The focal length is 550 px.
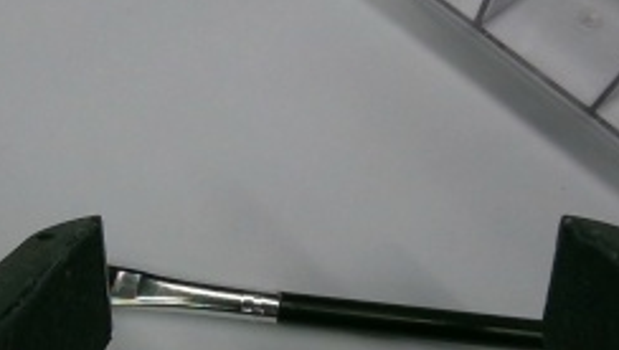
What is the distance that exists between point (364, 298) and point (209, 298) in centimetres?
3.8

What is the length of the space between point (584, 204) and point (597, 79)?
0.038 meters

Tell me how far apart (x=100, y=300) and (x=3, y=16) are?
0.426 ft

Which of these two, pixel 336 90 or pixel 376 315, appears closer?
pixel 376 315

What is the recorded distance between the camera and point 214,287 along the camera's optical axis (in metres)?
0.134

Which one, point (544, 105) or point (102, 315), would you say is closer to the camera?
point (102, 315)

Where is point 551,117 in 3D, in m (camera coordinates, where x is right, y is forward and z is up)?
(0.068, 0.161, 0.016)

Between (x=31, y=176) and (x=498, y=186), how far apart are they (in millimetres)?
127

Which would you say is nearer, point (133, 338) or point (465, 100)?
point (133, 338)

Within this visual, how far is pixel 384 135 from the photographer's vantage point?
0.515 ft

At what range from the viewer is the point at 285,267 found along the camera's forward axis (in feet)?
0.452

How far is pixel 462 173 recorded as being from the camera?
0.152 meters

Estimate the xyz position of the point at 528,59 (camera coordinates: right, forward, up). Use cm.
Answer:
(6.4, 16.7, 3.3)

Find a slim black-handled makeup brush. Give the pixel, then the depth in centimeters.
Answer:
[336, 313], 13.0 centimeters

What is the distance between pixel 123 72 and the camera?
0.543ft

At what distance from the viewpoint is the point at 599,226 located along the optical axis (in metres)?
0.091

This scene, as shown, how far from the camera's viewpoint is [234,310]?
0.432 feet

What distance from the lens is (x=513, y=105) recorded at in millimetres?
163
